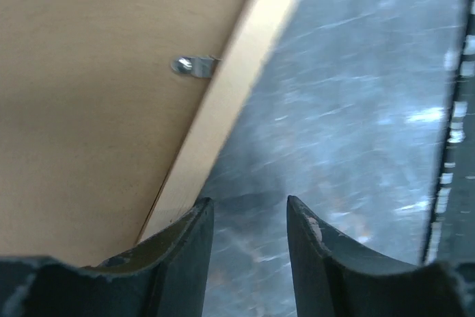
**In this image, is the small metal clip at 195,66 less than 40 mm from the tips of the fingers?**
No.

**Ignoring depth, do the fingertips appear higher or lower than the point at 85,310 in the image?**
Higher.

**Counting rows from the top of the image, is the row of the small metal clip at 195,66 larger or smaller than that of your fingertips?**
Smaller.

